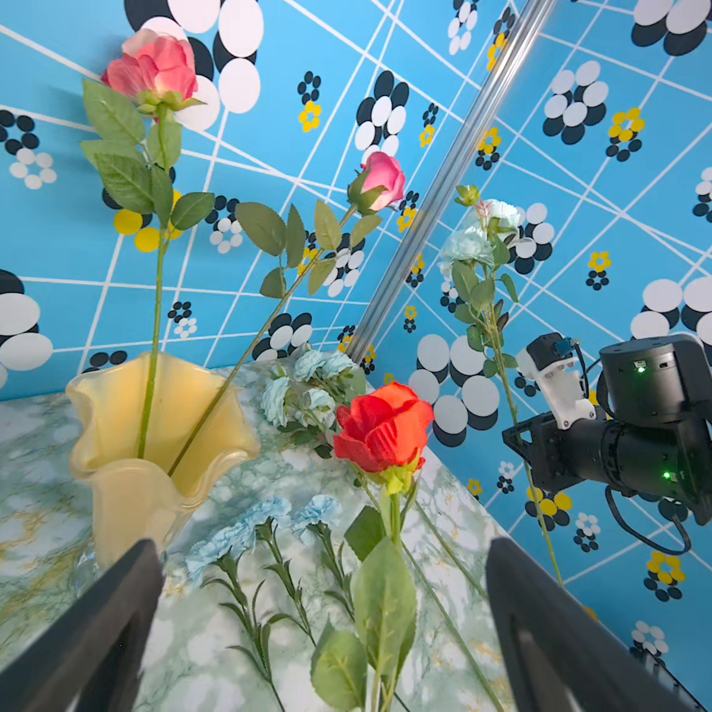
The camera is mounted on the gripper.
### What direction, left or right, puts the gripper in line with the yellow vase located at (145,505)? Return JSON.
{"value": "left"}

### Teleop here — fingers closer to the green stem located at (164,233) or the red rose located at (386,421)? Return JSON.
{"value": "red rose"}

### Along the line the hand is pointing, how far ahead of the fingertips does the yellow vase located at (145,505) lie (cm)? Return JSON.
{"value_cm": 14.7}

